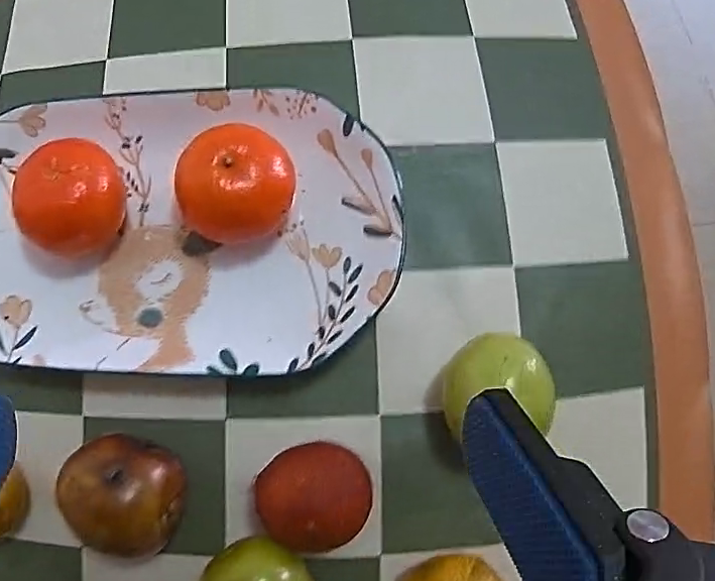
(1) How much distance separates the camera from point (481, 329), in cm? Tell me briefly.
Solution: 33.6 cm from the camera.
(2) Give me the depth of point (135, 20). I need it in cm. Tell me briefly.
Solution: 36.8 cm from the camera.
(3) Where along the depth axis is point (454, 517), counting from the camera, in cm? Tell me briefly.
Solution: About 31.5 cm.
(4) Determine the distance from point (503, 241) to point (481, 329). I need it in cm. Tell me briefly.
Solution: 5.2 cm
